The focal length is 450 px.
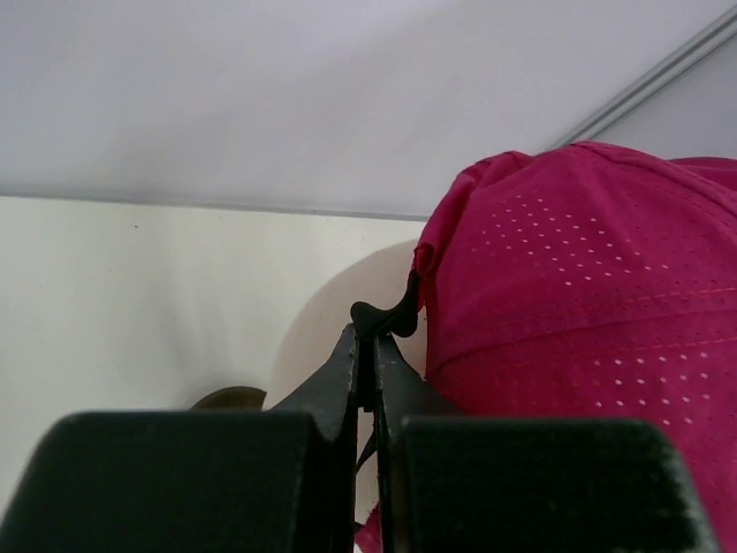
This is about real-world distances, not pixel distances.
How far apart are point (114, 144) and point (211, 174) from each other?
0.411 feet

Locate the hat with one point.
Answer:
[587, 300]

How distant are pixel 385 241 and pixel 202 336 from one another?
15.50 inches

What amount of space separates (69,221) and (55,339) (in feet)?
0.489

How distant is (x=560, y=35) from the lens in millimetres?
568

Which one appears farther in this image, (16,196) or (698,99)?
(698,99)

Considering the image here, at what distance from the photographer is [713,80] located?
67.1 centimetres

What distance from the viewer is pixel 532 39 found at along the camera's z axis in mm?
560

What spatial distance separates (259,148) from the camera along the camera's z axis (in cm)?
58.9

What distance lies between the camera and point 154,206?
24.03 inches

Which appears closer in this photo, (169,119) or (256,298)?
(169,119)

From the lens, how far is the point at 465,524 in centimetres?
2.9

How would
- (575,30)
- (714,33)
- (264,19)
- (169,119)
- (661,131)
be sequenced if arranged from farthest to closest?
1. (661,131)
2. (714,33)
3. (575,30)
4. (169,119)
5. (264,19)

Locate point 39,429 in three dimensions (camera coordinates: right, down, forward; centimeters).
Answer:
(-32.8, 14.7, 43.9)

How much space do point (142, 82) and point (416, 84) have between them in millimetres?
316

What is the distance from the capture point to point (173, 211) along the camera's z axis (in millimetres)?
623

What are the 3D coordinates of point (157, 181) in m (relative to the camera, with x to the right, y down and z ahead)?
(-0.280, -0.128, 0.582)

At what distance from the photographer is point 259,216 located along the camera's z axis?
704mm
